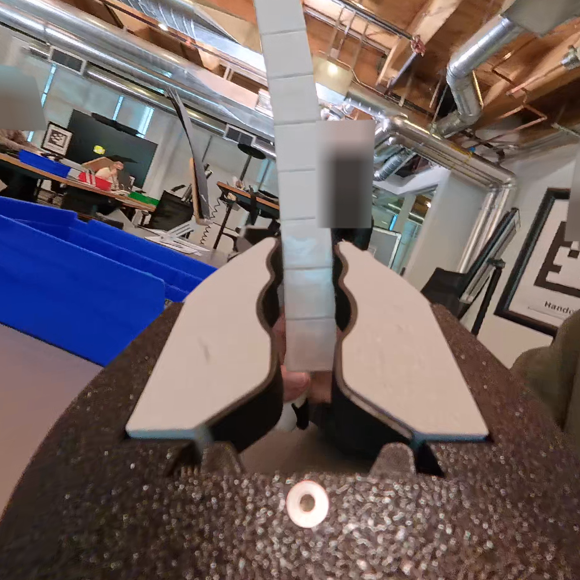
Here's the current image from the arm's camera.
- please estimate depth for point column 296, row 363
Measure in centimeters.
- 13.5 cm.
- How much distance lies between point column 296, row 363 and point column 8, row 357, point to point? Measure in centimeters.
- 29.2 cm.
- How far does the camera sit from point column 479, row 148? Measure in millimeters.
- 4067 mm.
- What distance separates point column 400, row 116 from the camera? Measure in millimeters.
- 3406 mm.
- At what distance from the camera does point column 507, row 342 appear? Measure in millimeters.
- 2949 mm.
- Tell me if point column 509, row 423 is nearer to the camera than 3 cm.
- Nope.
